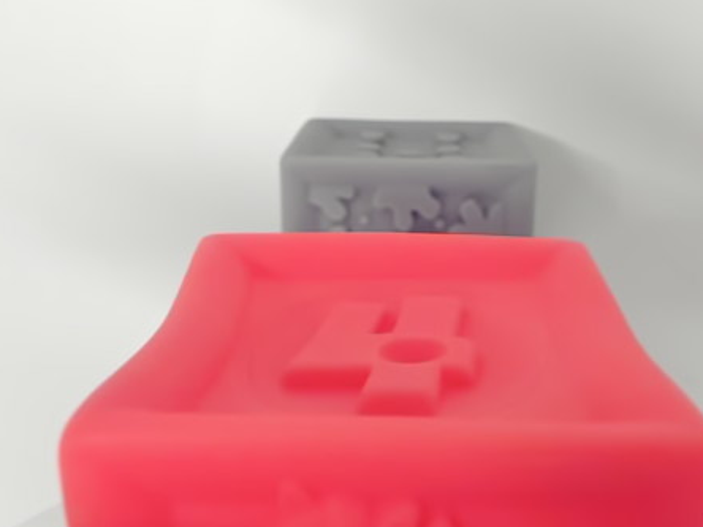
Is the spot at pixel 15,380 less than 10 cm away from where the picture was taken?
no

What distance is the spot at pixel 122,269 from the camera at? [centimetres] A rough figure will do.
23

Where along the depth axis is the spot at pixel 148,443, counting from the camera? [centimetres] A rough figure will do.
7

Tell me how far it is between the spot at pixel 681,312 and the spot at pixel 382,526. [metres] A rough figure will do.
0.18

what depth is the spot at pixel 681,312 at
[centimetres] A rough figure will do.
23

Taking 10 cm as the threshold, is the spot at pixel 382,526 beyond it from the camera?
no

